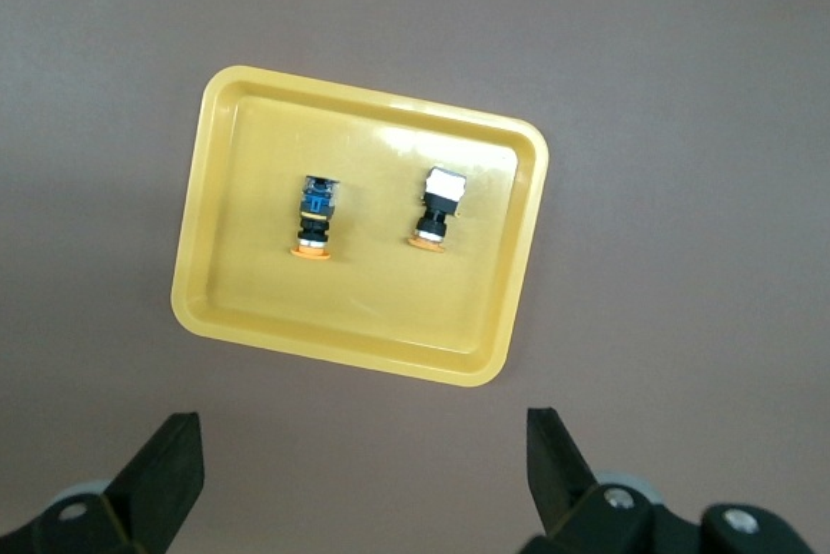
The axial distance from the jaws to the yellow tray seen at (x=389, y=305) is 39.2 cm.
For the fingers to line up with the yellow tray, the hand should shift 0.3 cm to the right.
